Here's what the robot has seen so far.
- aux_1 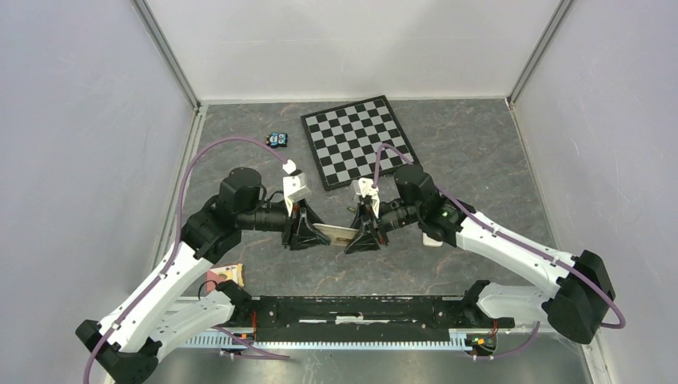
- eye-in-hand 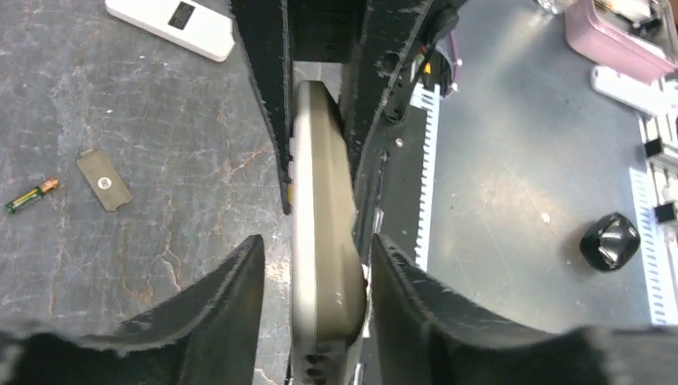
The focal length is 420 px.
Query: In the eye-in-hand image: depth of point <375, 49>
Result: Roughly 15.0 cm.
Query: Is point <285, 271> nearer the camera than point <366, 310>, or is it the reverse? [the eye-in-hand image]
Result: Point <366, 310> is closest.
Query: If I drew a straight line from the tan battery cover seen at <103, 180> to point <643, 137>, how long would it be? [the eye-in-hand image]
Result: Roughly 77.9 cm.
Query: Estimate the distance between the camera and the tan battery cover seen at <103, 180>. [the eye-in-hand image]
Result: It's 37.0 cm away.
